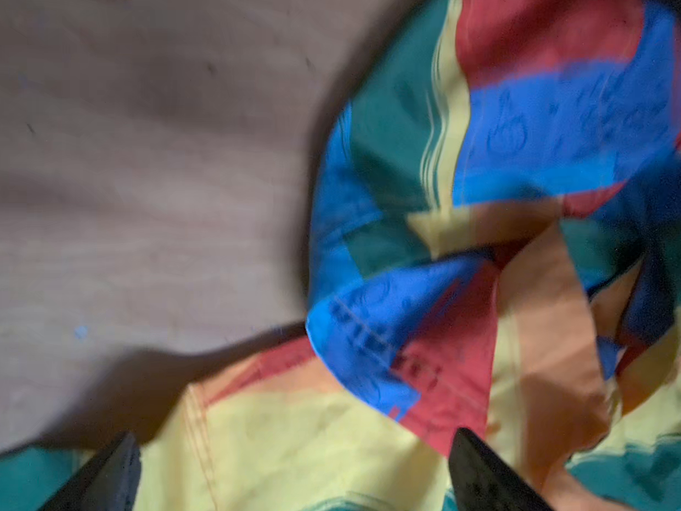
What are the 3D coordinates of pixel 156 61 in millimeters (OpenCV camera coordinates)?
(-82, -80, 147)

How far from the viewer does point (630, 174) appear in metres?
0.255

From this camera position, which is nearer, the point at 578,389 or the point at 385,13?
the point at 385,13

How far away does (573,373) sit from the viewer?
227mm

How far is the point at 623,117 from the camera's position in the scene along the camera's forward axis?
0.237 metres

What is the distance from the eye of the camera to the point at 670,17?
23.2 cm

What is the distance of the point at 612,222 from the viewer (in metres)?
0.276

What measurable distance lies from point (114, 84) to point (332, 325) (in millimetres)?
141

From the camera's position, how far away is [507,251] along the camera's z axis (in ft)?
0.772

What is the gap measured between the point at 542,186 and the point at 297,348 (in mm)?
170

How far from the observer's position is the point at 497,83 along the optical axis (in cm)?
20.2

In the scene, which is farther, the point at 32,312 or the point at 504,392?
the point at 504,392

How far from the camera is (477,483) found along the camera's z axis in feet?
0.306

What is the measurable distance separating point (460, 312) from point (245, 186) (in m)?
0.124

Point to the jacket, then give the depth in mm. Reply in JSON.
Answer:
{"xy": [315, 474], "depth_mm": 193}

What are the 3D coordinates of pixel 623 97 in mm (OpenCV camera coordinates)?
(154, -84, 233)

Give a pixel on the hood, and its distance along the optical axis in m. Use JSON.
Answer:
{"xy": [544, 132], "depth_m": 0.223}

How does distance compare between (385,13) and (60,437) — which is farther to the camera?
(385,13)

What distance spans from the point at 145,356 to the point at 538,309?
0.637 ft
